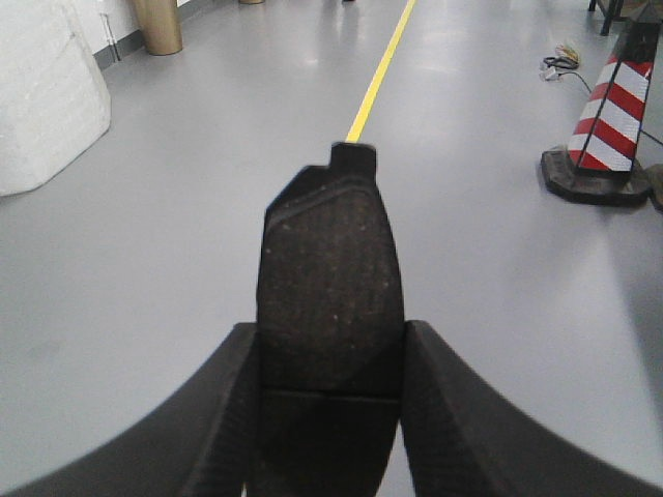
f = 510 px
greater camera distance (the surface at x=351, y=447, the surface at x=550, y=232) - the surface at x=550, y=232
greater camera distance (the surface at x=202, y=283, the surface at x=213, y=99) - the surface at x=213, y=99
greater camera distance (the surface at x=170, y=426, the surface at x=494, y=129) - the surface at x=494, y=129
